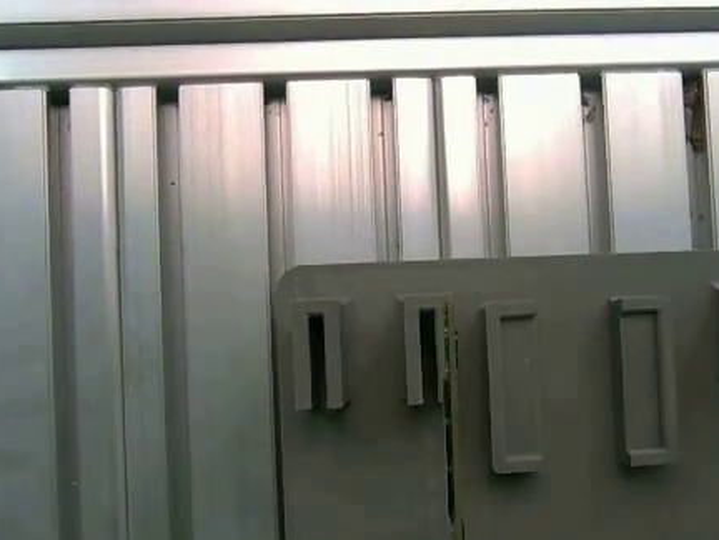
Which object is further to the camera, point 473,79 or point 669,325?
point 473,79

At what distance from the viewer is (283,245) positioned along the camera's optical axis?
0.824 feet

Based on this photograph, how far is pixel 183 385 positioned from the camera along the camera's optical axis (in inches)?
9.65

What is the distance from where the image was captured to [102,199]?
25.4cm

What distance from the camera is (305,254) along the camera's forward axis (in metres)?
0.247

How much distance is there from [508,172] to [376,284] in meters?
0.065

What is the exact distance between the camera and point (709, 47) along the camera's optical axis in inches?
9.79

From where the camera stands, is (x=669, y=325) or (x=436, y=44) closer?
(x=669, y=325)

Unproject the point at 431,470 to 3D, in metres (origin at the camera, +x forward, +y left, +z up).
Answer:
(0.227, -0.026, -0.071)

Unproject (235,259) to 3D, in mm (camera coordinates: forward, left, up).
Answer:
(248, 45, 4)

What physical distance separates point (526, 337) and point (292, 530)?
4.21 inches

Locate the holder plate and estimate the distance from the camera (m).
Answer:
(366, 487), 0.228 m

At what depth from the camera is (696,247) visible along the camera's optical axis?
0.244m

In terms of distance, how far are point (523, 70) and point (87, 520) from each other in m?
0.232

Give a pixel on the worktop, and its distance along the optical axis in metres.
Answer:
[85, 337], 0.248 metres

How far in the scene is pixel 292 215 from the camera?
0.252m

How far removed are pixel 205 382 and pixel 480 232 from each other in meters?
0.115

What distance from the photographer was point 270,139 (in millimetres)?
260
